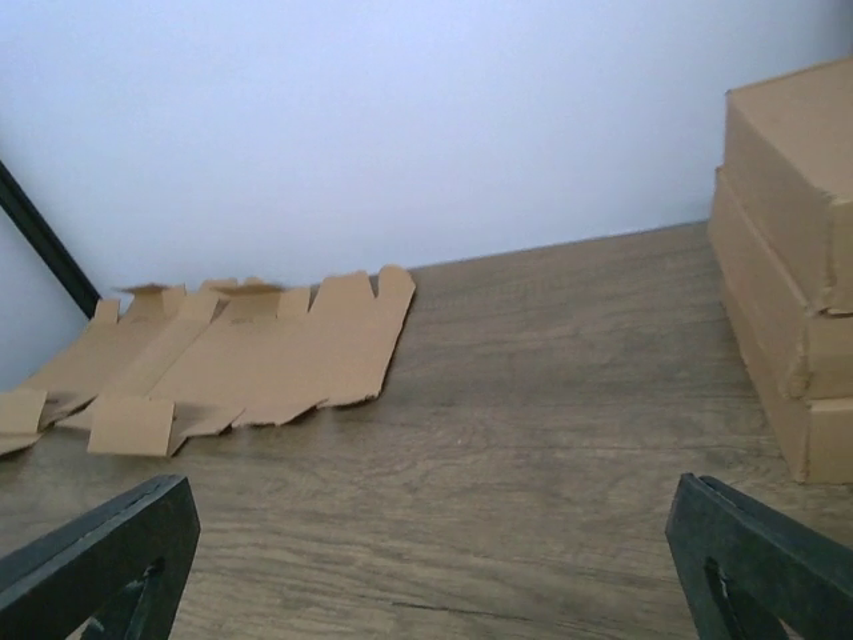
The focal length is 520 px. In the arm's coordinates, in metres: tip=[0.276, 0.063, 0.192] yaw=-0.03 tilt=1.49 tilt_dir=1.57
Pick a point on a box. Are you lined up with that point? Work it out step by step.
Box: at (807, 346)
Where the gripper would land if it went straight down: below the image
Offset right in the image ≈ 0.141 m
Offset up in the image ≈ 0.126 m
Image right, in the arm's axes = (cos(yaw), sin(yaw)) = (cos(-0.03), sin(-0.03)) = (1.000, -0.030)
Image up, in the arm's axes = (-sin(yaw), cos(yaw)) = (0.030, 1.000)
Move = offset right × image right + offset up × image up = 0.141 × (1.000, -0.030) + 0.126 × (0.030, 1.000) = (0.145, 0.122) m
Goal = tip + move = (0.276, 0.063) + (0.145, 0.122) = (0.421, 0.185) m
Length of the move = √(0.145² + 0.122²) = 0.189 m
Lined up (within 0.02 m)? 0.189 ≥ 0.02, so no
